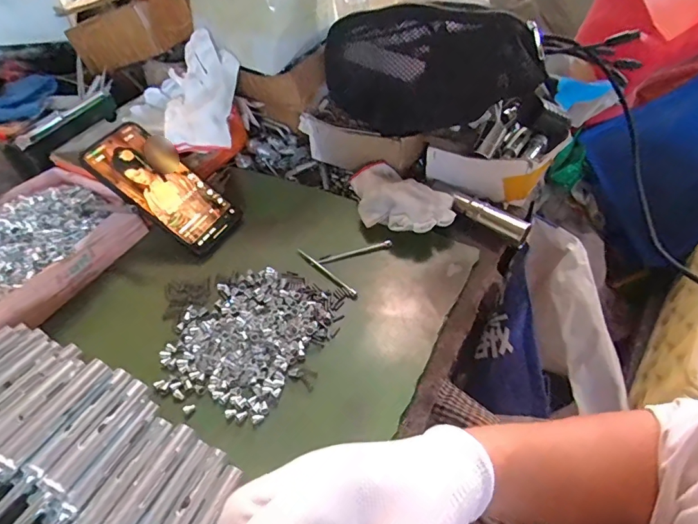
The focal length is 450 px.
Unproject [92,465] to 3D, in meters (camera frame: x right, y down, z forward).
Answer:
(-0.182, 0.145, 0.329)

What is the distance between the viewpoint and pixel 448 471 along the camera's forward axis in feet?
0.729

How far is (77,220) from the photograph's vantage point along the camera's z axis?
48.8 cm

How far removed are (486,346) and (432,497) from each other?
0.484 meters

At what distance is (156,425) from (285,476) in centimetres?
17.3

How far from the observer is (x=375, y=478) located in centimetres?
21.3

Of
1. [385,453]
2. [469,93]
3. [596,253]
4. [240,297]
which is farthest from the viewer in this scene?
[596,253]

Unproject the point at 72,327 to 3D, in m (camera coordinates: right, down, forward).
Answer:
(-0.264, 0.062, 0.443)

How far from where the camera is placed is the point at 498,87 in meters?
0.503

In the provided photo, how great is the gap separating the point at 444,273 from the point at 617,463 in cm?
22.6

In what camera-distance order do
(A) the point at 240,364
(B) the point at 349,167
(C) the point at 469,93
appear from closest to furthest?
(A) the point at 240,364 → (C) the point at 469,93 → (B) the point at 349,167

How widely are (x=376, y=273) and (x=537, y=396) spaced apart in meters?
0.345

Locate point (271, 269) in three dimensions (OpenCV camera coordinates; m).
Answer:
(-0.081, 0.008, 0.478)

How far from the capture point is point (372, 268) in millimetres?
467

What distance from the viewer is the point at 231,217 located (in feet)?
1.721

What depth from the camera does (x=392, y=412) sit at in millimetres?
374

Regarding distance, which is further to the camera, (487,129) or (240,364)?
(487,129)

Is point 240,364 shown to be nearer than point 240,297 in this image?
Yes

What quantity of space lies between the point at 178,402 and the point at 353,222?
25.4 centimetres

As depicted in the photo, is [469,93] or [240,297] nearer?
[240,297]

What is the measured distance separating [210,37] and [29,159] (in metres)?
0.251

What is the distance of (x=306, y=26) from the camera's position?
0.521 metres

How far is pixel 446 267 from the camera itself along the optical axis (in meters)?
0.466
